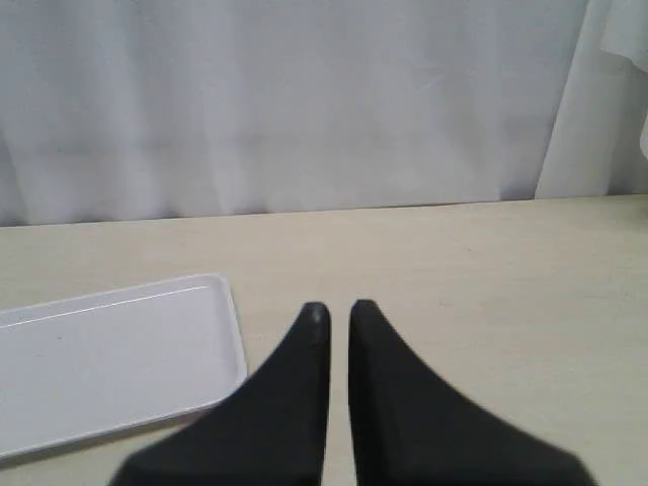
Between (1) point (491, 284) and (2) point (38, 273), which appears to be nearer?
(1) point (491, 284)

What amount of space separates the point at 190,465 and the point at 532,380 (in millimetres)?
414

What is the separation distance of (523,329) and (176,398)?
313 mm

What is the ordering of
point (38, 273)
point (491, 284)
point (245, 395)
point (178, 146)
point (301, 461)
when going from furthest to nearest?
point (178, 146) > point (38, 273) > point (491, 284) > point (245, 395) > point (301, 461)

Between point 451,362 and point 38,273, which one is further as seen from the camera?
point 38,273

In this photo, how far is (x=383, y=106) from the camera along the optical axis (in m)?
0.65

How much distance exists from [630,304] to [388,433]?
1.725ft

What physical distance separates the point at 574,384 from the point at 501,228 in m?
0.28

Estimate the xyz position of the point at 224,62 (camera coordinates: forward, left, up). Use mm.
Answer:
(622, 123, 200)

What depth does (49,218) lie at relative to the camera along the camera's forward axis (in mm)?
727

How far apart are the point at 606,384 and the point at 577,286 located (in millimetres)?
147

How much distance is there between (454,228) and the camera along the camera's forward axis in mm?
659

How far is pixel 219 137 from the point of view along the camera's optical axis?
2.199 feet

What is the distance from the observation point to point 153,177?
0.70m

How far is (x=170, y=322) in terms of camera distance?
0.49 metres

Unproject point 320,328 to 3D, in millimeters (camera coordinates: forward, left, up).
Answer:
(98, 1, -21)

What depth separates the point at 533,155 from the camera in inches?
27.33

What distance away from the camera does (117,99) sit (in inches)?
25.33

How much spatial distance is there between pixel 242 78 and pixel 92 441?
1.436 feet

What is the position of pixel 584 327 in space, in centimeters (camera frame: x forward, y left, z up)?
(46.6, -24.2, -9.6)

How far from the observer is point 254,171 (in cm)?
69.6

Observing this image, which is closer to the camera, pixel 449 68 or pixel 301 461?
pixel 301 461

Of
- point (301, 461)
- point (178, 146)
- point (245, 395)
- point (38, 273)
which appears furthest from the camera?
point (178, 146)
